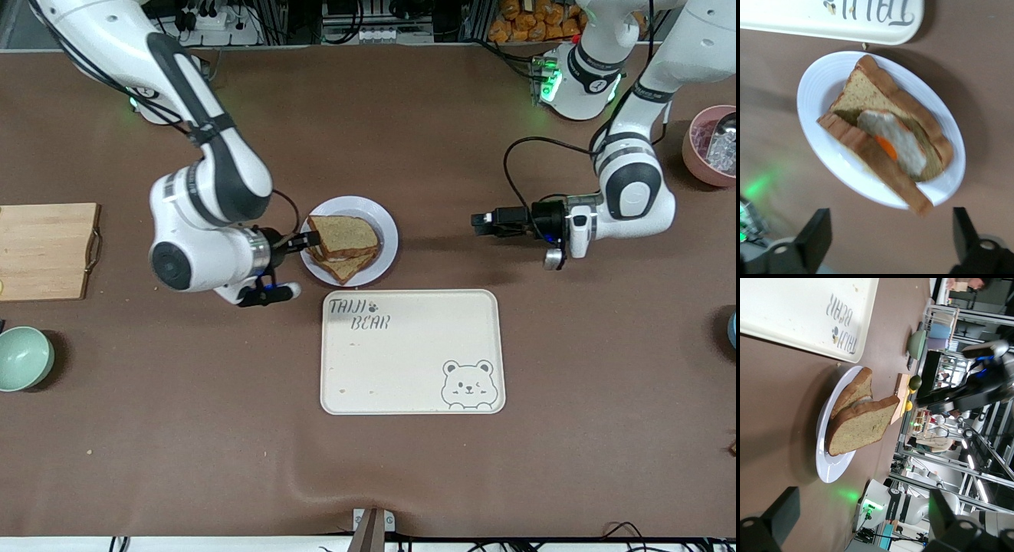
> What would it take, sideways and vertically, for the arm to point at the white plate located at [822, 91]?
left: 90 millimetres and up: 80 millimetres
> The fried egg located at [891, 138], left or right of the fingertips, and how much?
left: 6 millimetres
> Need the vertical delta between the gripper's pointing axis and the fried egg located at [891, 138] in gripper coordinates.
up: 33 millimetres
